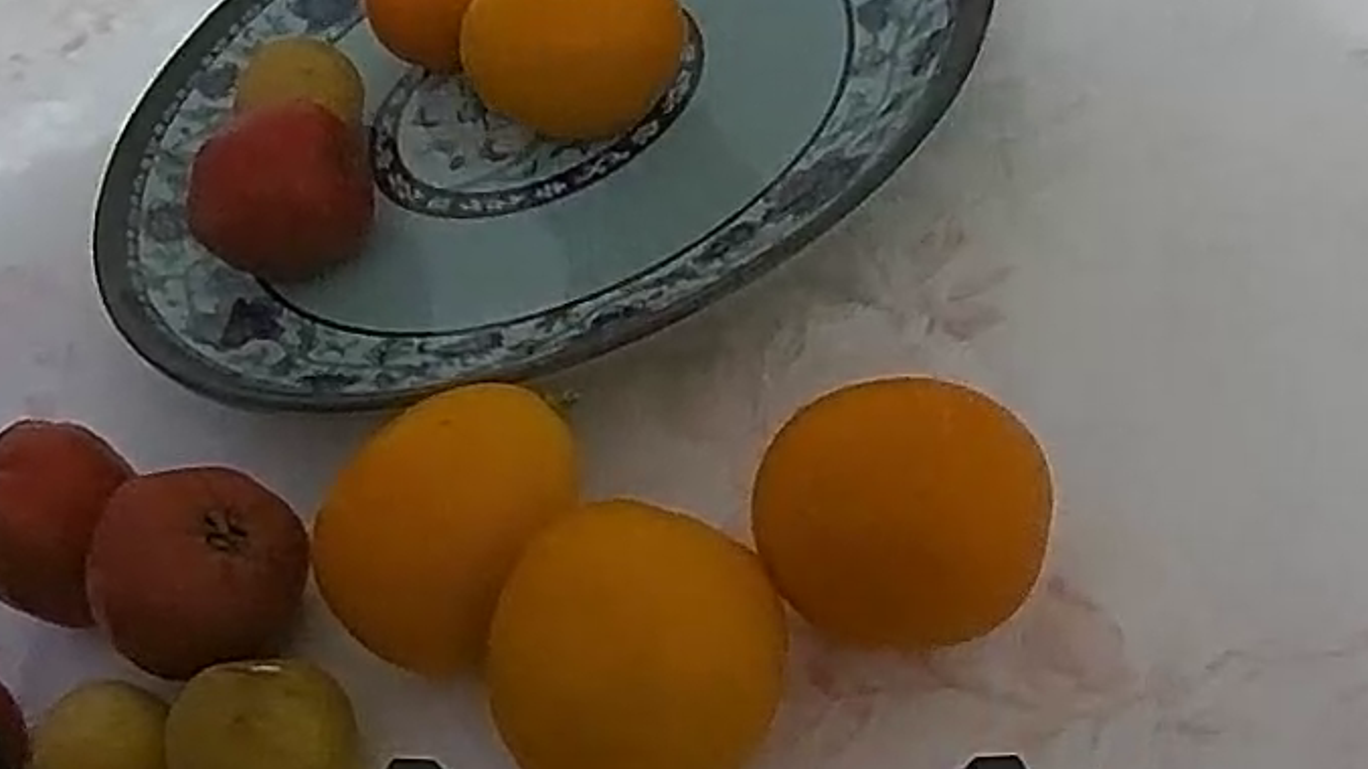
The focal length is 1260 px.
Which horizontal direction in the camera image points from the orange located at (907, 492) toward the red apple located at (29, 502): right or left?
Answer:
left
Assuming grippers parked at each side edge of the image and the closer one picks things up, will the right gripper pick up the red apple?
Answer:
no
